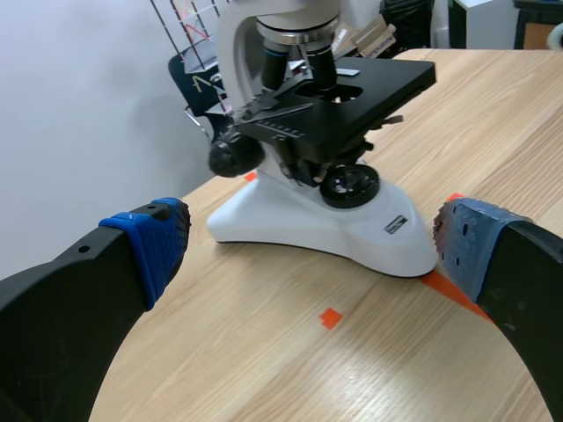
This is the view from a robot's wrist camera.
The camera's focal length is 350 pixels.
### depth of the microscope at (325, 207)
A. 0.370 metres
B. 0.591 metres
A

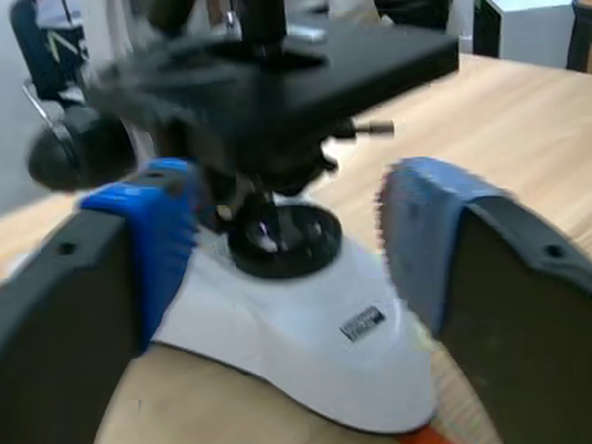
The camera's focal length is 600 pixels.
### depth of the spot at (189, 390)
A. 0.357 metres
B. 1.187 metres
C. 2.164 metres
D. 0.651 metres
A

